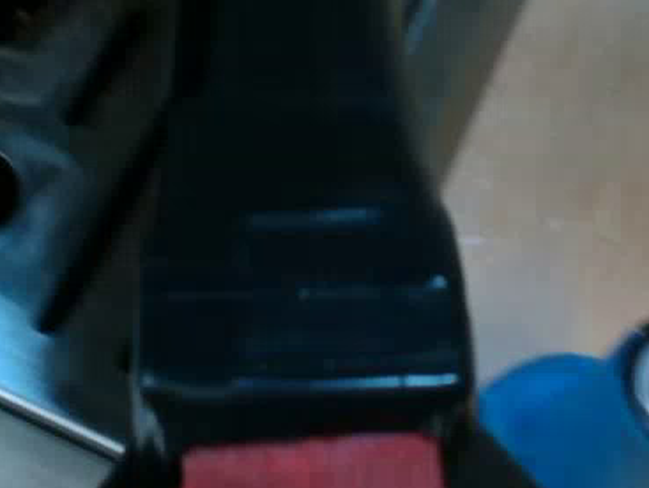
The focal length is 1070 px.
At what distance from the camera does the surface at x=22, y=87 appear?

19.6 cm

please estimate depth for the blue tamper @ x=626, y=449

17.2 cm

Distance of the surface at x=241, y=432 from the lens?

8.2 cm

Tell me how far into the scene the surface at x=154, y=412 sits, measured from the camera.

8.1 cm

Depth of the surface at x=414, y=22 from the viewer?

21.0 cm

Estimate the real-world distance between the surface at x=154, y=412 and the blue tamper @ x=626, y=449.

11.1 cm

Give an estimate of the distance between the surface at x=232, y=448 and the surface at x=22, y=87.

13.2 cm

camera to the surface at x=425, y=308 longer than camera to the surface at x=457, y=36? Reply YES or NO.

NO

